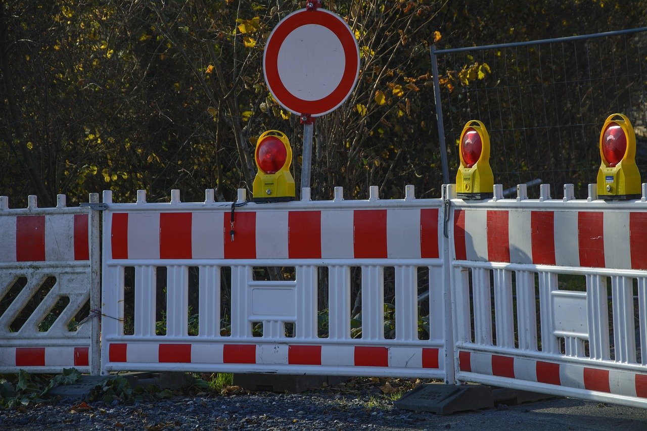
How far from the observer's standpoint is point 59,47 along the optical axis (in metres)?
18.6

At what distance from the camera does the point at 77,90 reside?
61.6 ft

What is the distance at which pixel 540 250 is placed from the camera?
9336 millimetres

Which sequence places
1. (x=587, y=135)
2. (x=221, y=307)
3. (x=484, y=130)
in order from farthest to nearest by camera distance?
1. (x=221, y=307)
2. (x=587, y=135)
3. (x=484, y=130)

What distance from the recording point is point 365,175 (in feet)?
57.8

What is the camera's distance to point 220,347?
10750mm

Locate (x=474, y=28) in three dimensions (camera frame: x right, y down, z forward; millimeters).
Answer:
(1977, -2442, 20422)

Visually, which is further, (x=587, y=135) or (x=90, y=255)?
(x=587, y=135)

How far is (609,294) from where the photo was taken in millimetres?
18797

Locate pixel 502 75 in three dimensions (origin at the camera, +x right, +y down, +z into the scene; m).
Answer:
(1.70, -1.34, 14.92)

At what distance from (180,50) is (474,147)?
6942 millimetres

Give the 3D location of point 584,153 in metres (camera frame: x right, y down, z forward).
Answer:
(2.39, -0.57, 14.35)

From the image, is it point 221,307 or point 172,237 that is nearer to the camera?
point 172,237

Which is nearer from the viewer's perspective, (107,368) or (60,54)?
(107,368)

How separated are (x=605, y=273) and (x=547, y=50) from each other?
5.33 meters

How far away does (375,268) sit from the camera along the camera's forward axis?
10.5 meters

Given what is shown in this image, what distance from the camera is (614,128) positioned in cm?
884

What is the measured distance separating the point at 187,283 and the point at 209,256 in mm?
265

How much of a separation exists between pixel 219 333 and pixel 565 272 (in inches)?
110

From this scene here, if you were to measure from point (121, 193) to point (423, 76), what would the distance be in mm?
5630

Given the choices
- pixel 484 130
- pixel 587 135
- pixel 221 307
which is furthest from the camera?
pixel 221 307

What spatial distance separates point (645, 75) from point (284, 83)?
3858 mm

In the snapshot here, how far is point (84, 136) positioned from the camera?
19.1 m
